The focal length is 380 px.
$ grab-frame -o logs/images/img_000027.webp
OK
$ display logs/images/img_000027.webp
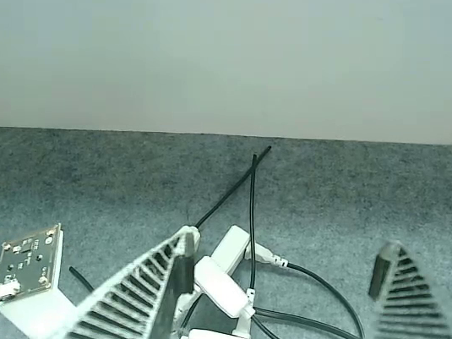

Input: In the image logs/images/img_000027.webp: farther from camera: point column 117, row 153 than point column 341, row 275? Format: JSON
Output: {"estimate": true}
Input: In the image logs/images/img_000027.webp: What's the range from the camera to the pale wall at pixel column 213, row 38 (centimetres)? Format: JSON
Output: {"estimate_cm": 34}
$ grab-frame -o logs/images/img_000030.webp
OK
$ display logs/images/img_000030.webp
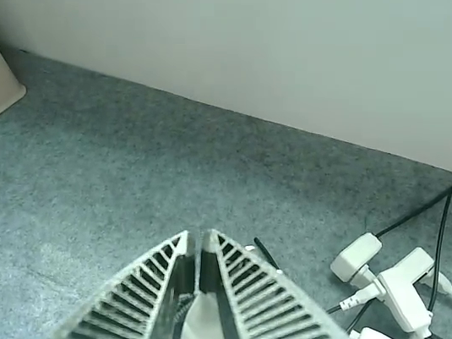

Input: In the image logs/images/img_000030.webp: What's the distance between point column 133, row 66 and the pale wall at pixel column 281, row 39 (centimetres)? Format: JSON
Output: {"estimate_cm": 27}
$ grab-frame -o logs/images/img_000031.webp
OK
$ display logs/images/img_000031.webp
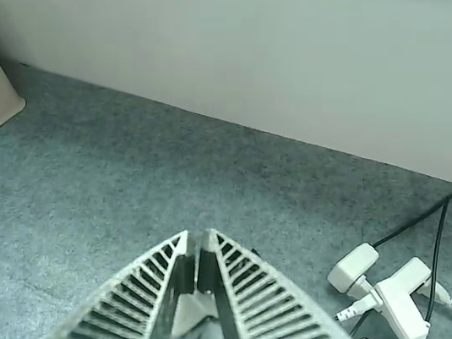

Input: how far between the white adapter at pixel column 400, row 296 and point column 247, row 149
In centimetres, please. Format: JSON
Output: {"estimate_cm": 28}
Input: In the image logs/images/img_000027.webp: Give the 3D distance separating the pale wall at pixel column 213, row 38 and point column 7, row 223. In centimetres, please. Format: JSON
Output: {"estimate_cm": 27}
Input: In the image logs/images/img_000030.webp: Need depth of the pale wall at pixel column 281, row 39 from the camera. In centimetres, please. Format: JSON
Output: {"estimate_cm": 46}
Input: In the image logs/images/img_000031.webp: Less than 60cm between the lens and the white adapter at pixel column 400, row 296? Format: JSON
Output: {"estimate": true}
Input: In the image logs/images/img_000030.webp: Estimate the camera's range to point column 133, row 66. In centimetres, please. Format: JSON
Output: {"estimate_cm": 62}
